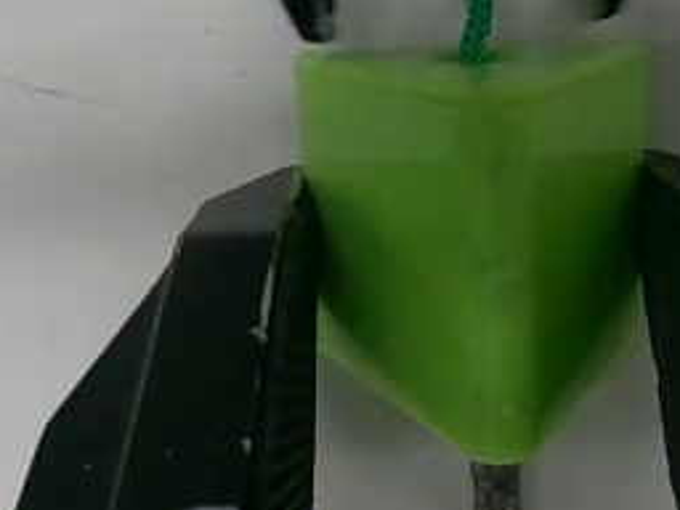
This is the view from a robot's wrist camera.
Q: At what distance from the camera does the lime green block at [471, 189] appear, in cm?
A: 8 cm
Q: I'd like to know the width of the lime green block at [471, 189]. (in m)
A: 0.03 m
